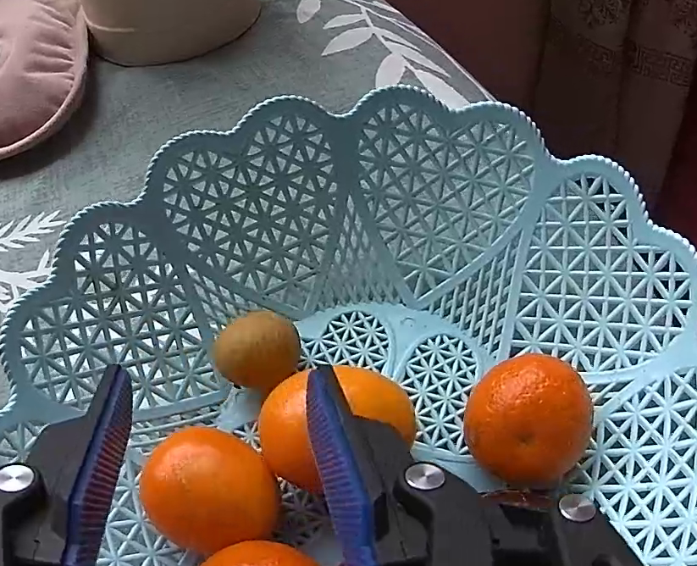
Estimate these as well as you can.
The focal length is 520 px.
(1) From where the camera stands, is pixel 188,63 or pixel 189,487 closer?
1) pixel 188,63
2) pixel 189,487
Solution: 2
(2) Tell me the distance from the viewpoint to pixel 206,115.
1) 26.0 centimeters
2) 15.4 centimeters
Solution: 1
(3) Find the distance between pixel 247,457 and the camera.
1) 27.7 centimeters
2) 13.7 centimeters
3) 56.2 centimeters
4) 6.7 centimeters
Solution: 2
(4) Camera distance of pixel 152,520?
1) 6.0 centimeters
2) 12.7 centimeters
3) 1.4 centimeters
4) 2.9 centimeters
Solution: 2
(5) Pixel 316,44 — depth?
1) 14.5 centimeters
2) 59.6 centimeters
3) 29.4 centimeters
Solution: 3
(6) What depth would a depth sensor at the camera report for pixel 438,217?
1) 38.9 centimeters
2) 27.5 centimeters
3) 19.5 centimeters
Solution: 3
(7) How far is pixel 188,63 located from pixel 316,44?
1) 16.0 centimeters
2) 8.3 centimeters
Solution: 2
